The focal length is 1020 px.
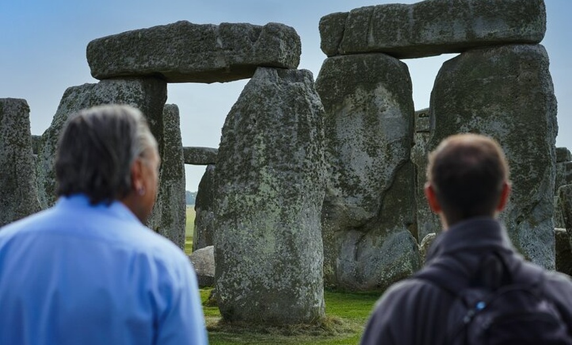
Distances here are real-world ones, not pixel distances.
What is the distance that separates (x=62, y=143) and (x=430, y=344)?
3.06 ft

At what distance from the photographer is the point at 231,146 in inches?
318

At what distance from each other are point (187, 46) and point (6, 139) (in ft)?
14.8

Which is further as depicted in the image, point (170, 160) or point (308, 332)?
point (170, 160)

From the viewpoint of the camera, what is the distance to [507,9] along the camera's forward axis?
10844 mm

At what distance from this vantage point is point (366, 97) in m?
12.0

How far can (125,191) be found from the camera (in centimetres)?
231

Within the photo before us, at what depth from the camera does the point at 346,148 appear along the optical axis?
39.8ft

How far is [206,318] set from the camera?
833 cm

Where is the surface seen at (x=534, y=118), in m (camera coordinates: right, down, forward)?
(2.63, -0.57, 10.79)

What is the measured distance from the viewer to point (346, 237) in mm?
12039

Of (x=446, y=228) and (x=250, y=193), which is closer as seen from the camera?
(x=446, y=228)

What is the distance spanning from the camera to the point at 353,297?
36.5 feet

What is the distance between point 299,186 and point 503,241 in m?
5.72

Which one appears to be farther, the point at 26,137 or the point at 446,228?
the point at 26,137

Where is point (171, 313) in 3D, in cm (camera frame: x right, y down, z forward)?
(-25, 31, 221)

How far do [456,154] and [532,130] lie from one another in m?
8.85

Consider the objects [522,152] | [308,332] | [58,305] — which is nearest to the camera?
[58,305]

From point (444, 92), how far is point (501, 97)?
67 cm

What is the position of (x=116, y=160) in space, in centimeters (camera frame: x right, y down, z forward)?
(-38, -3, 226)

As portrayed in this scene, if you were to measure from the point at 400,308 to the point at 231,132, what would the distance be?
6010 mm

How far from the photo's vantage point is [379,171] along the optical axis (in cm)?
1196

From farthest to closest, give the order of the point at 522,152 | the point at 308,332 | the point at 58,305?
the point at 522,152
the point at 308,332
the point at 58,305
